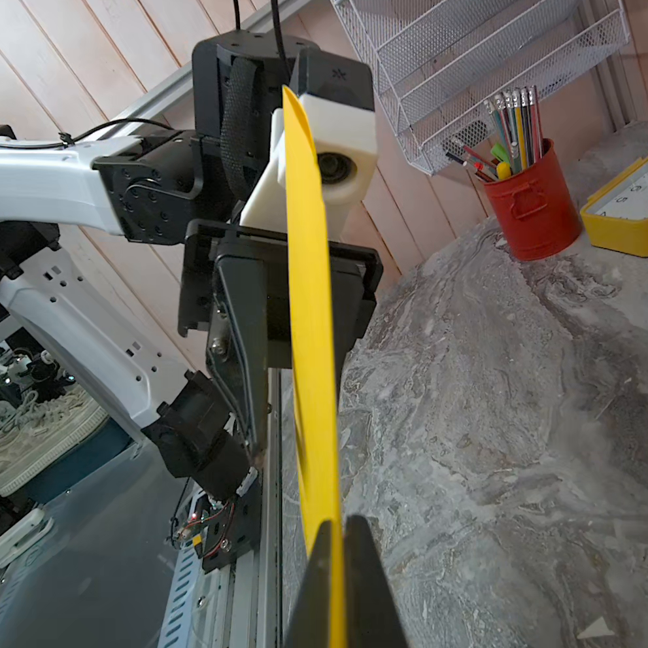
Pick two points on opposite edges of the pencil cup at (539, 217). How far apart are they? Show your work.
Real size ≈ 10.9 cm
Edges: (521, 172), (554, 253)
Size in pixels = √((554 − 521)² + (253 − 172)²) = 87 px
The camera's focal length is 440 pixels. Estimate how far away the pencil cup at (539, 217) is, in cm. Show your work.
Distance = focal length × real size / size in pixels = 440 × 10.9 / 87 = 55.1 cm
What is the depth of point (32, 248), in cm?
41.6
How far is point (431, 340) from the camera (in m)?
0.570
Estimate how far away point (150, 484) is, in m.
0.689
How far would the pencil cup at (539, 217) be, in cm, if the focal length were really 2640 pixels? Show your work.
Distance = focal length × real size / size in pixels = 2640 × 10.9 / 87 = 330.8 cm
